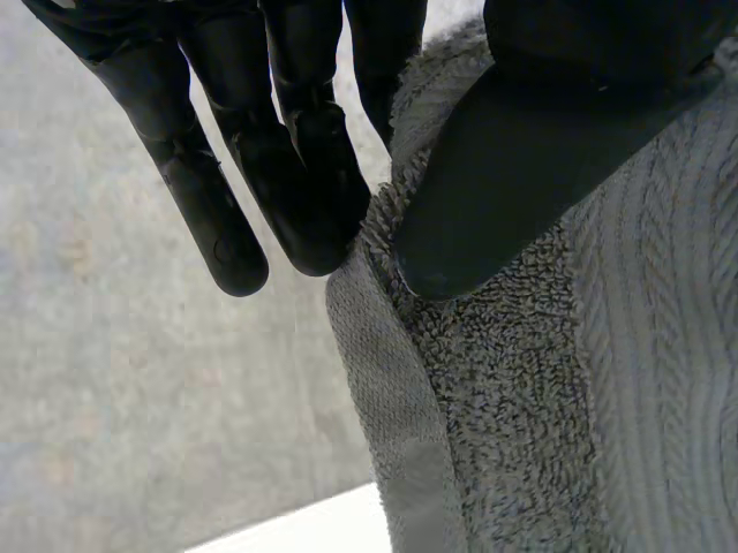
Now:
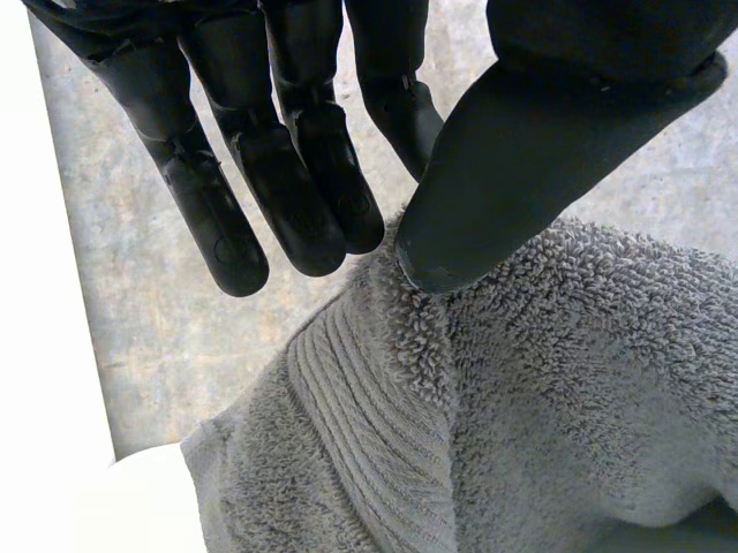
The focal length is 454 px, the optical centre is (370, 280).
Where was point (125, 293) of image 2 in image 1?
out of view
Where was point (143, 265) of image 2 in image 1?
out of view
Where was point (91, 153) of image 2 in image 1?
out of view
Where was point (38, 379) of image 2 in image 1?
out of view
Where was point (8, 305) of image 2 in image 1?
out of view
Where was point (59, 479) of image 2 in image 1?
out of view
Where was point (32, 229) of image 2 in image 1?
out of view
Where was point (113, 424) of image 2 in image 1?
out of view
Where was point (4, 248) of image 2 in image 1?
out of view
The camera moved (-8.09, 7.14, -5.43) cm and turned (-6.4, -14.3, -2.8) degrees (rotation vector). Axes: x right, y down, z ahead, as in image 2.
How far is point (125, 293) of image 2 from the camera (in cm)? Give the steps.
In image 1: out of view, so can't triangulate
Estimated depth ≈ 68.0 cm
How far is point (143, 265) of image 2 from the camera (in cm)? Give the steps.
In image 1: out of view, so can't triangulate
Estimated depth ≈ 68.0 cm
